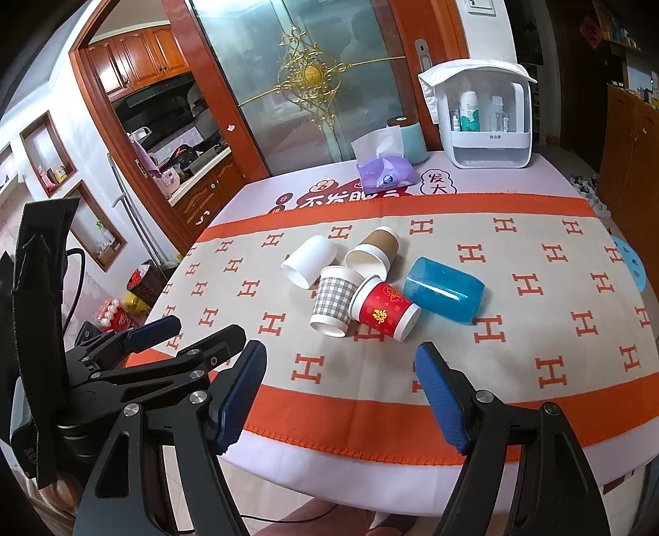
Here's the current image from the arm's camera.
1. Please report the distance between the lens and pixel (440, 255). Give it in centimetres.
Looks like 42.9 centimetres.
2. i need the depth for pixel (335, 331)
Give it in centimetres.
Roughly 38.7 centimetres.
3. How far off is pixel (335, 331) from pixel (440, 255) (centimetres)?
About 22.9 centimetres.
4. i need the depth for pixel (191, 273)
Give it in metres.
Roughly 0.645 metres from the viewpoint.
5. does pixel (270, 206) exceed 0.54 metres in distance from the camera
Yes
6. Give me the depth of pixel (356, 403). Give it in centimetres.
Approximately 30.8 centimetres.
